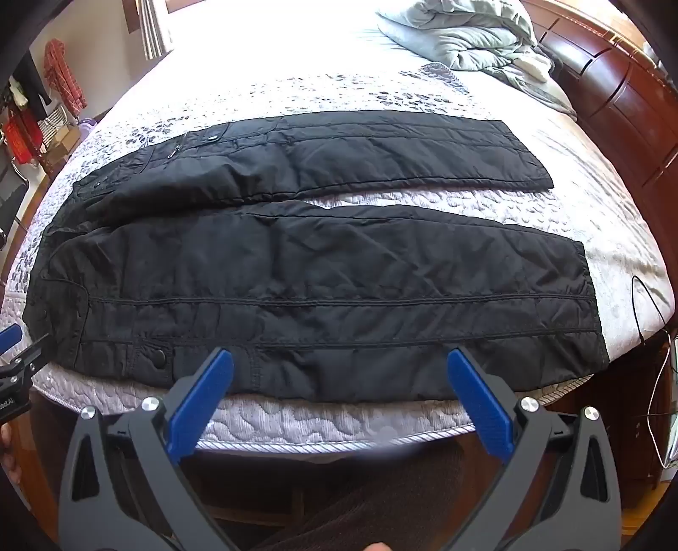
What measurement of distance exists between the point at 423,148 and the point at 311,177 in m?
0.169

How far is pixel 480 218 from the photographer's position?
0.293 meters

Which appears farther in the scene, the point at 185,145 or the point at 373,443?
the point at 185,145

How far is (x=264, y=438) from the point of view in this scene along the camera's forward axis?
194 millimetres

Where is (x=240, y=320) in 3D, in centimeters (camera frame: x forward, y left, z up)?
(23.3, 9.5, -4.0)

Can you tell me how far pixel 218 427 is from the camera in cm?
19.4

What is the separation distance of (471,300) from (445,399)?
4.04 inches

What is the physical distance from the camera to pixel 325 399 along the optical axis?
0.208 meters

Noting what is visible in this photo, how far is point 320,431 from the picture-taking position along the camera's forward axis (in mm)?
201

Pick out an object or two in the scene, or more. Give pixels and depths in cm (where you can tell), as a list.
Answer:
- pocket snap (160,359): 20.4 cm
- hem (589,305)

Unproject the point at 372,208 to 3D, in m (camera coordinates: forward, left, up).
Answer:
(0.284, -0.036, 0.079)

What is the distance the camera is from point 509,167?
330 mm

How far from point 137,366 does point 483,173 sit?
19.63 inches

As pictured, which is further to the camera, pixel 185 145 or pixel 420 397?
pixel 185 145

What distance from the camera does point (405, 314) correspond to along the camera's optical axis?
23.9cm

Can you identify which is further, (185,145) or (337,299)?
(185,145)

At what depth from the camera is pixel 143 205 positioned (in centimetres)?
26.1

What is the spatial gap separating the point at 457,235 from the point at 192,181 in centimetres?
32.4
